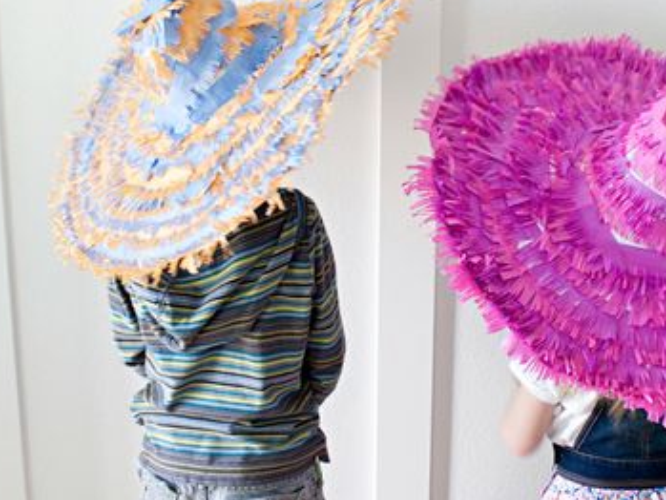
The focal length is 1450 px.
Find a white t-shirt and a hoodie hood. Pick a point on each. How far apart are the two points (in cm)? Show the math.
White t-shirt: at (577, 407), depth: about 209.8 cm
Hoodie hood: at (224, 283), depth: about 202.2 cm
Offset across the image: about 53.1 cm
Depth offset = 209.8 - 202.2 = 7.6 cm
Distance = sqrt(offset across the image^2 + depth offset^2) = sqrt(53.1^2 + 7.6^2) = 53.6 cm
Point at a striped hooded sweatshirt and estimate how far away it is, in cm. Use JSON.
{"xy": [235, 352], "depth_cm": 207.5}
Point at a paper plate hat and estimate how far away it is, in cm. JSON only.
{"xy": [214, 109], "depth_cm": 196.7}
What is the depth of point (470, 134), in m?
2.020
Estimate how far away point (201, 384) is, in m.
2.094
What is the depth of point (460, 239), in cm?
192.2
